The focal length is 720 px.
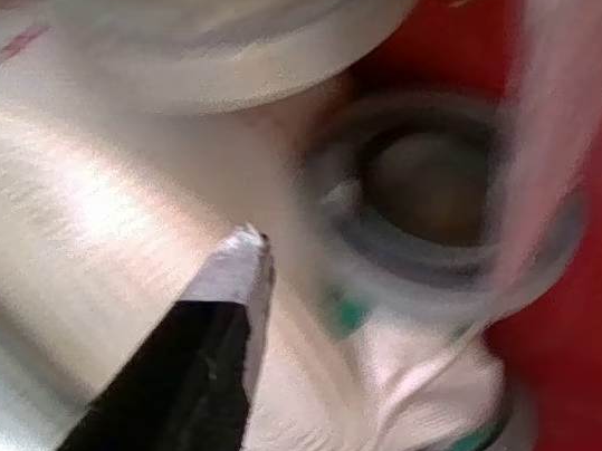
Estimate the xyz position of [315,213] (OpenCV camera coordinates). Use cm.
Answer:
(0.6, -0.4, 27.2)

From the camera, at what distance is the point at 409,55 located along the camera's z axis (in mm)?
308

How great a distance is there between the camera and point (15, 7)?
0.912ft

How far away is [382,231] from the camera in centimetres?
27.2

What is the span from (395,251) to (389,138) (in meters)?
0.053

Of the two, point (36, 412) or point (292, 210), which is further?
point (36, 412)

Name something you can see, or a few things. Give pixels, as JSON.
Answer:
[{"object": "blurred pale strip", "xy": [583, 28]}, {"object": "folded white hose", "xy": [69, 218]}]

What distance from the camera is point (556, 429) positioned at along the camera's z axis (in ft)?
1.457

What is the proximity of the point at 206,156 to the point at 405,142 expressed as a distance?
83mm

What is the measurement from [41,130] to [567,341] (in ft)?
0.980

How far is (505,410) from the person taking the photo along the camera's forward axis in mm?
439

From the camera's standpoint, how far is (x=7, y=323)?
365mm

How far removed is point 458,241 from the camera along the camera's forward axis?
274 millimetres

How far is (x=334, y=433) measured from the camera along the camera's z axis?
13.81 inches

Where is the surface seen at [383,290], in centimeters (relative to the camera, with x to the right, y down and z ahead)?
(3.0, 2.4, 26.2)

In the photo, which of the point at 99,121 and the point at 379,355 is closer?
the point at 99,121

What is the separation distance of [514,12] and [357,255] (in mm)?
110
